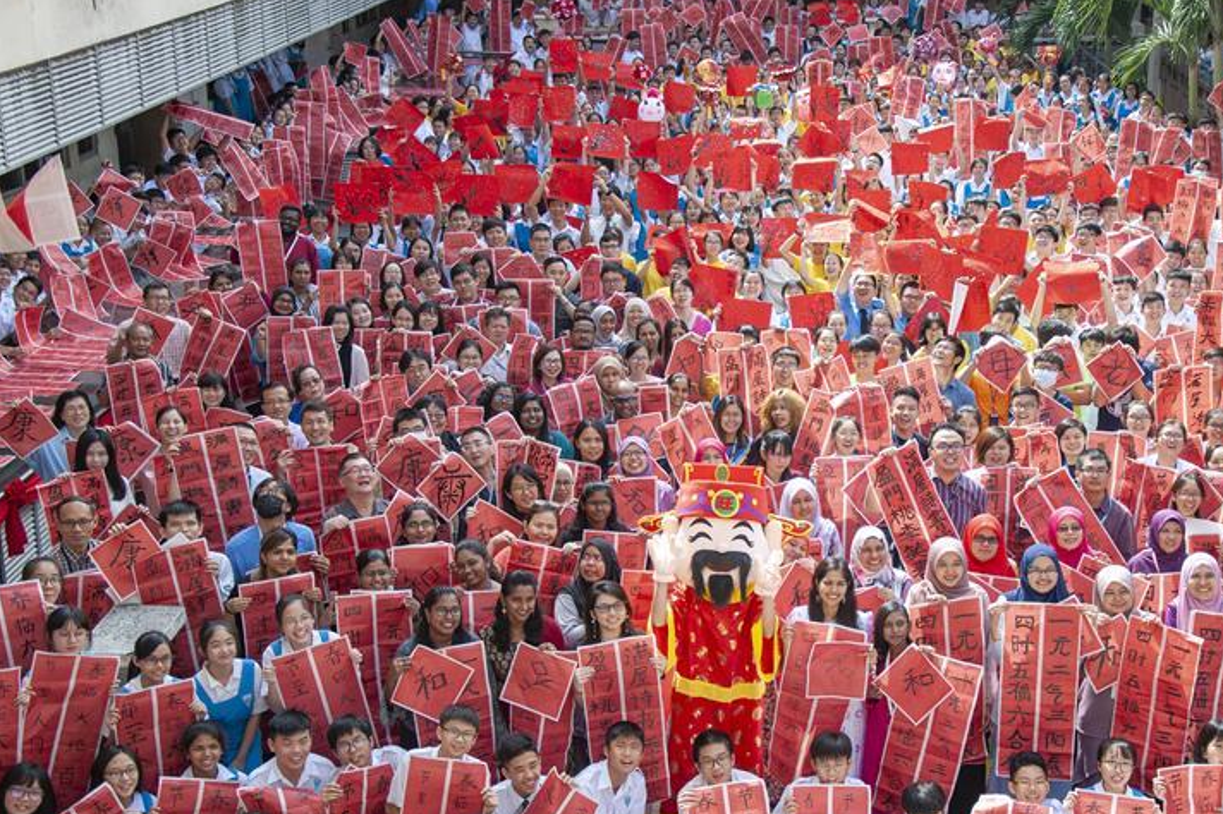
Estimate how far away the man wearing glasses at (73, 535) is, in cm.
828.1
